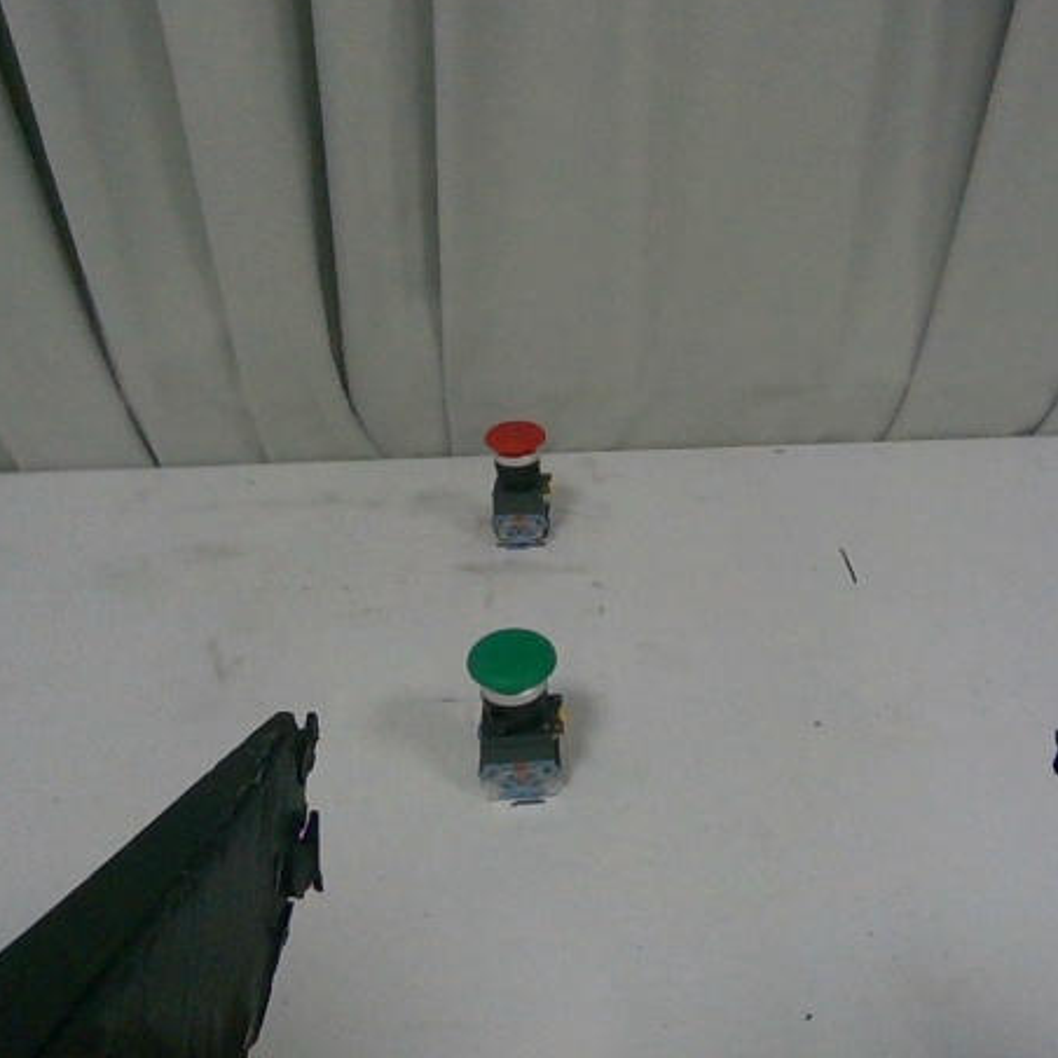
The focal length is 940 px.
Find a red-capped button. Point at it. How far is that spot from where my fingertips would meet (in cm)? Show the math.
Where the fingertips would meet: at (648, 717), depth ≈ 10.0 cm
Red-capped button: at (513, 438), depth ≈ 57.5 cm
Ahead = object depth - fingertip depth = 57.5 - 10.0 = 47.5 cm
Right of the fingertips ≈ -4.6 cm
Down from the fingertips ≈ -6.5 cm
Distance = √(ahead² + right² + down²) = √(47.5² + (-4.6)² + (-6.5)²) = 48.2 cm
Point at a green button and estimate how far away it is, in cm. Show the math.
Pixel: (513, 661)
Edges: (469, 661), (555, 661)
Apparent size = 555 - 469 = 86 px
Actual size ≈ 3.7 cm
Depth = focal length · actual size / apparent size = 940 · 3.7 / 86 = 40.4 cm
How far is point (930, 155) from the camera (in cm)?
59.1
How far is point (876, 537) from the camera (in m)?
0.608
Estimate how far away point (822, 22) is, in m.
0.534
